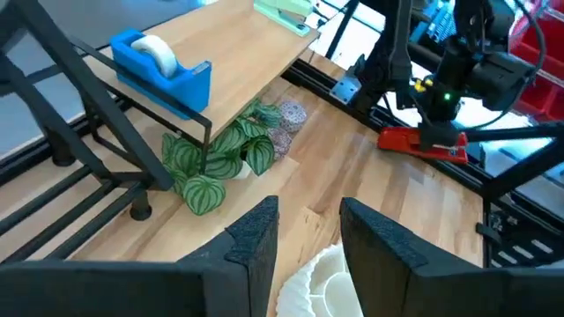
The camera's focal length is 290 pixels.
What's the move from fingertips to the blue tape dispenser, per gripper axis? It needs 16.7 centimetres to the left, 6.0 centimetres up and 23.9 centimetres forward.
